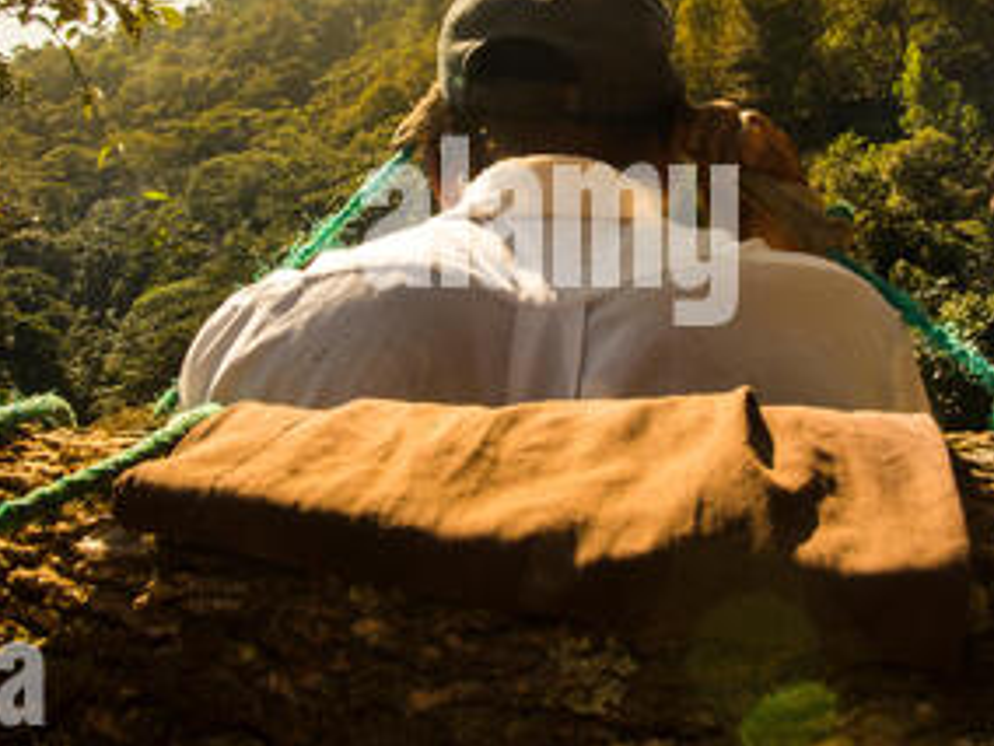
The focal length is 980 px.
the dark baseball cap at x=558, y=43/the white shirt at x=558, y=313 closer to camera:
white shirt
